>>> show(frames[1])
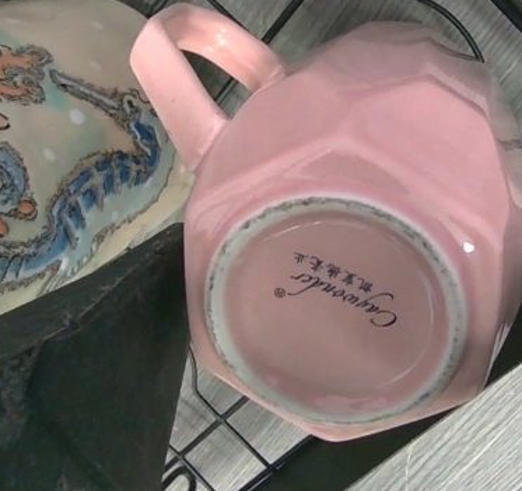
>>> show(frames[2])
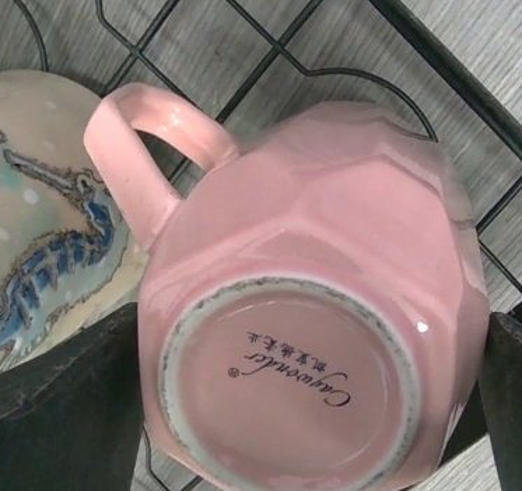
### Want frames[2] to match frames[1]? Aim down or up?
Down

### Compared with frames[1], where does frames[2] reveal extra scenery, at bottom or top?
Top

